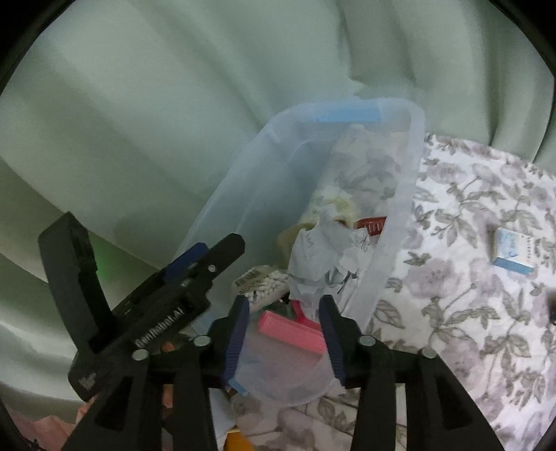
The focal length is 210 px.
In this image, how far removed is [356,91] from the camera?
343 mm

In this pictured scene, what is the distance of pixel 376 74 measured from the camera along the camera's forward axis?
0.267 m

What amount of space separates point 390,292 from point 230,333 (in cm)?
23.0

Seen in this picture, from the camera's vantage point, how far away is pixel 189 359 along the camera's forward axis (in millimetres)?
67

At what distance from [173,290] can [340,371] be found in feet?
0.290

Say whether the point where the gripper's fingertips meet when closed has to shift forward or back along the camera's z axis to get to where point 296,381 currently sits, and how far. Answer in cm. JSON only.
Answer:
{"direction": "back", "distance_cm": 2.4}

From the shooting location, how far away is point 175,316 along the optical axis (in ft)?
0.315

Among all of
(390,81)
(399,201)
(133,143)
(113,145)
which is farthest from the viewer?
(390,81)

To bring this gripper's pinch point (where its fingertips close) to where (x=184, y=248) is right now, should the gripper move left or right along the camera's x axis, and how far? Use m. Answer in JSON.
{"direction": "left", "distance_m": 0.113}

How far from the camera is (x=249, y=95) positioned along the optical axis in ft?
1.050

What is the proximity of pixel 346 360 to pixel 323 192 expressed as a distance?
0.348 meters

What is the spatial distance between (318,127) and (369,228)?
0.160m

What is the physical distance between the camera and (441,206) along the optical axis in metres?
0.254

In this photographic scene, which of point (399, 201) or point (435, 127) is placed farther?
point (435, 127)

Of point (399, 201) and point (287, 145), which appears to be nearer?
point (399, 201)

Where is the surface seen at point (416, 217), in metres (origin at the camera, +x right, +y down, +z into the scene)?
(0.200, -0.041, 0.272)

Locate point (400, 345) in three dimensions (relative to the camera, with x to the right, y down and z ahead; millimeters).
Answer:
(143, 122, 207)

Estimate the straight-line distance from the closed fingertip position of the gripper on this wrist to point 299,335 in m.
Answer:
0.103

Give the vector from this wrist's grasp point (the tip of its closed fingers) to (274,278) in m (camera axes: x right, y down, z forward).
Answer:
(-0.010, 0.001, 0.104)

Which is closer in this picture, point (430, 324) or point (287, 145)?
point (430, 324)

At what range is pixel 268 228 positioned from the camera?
31.8 centimetres

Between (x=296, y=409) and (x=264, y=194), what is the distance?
29.0 centimetres

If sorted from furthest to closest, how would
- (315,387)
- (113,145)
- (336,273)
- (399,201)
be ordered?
(113,145)
(336,273)
(399,201)
(315,387)

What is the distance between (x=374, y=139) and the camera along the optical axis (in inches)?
14.86

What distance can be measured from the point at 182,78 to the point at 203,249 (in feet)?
0.800

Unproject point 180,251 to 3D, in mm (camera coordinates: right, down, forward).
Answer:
(-116, 8, 226)

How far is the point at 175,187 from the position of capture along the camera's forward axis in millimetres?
275
